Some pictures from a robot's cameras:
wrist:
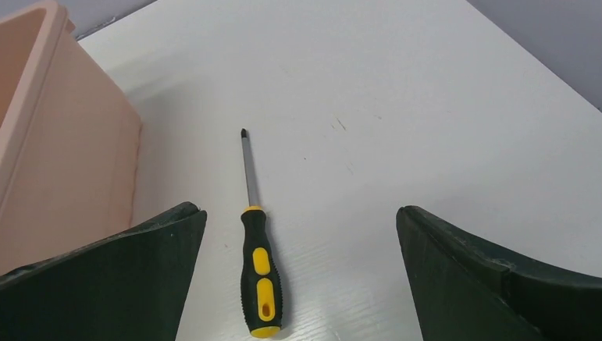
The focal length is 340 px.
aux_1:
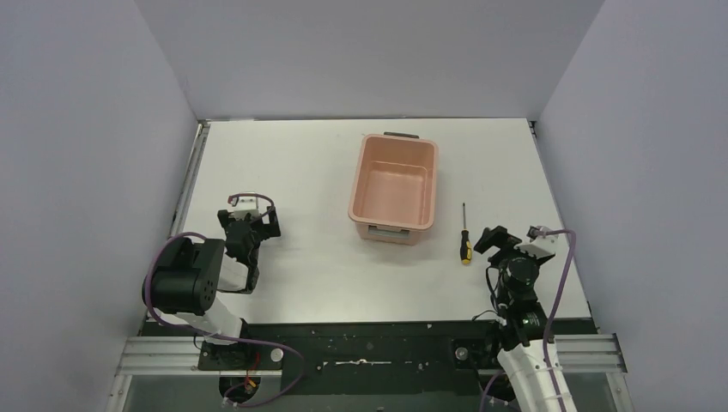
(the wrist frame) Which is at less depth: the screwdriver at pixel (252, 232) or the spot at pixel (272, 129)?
screwdriver at pixel (252, 232)

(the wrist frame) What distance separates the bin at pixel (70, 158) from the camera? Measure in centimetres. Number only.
26.7

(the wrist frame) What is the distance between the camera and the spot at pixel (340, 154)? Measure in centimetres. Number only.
30.2

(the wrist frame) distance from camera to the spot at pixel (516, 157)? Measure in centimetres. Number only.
25.6

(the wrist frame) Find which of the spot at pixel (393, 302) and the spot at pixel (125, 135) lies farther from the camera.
spot at pixel (125, 135)

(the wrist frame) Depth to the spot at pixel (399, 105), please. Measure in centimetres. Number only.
31.2

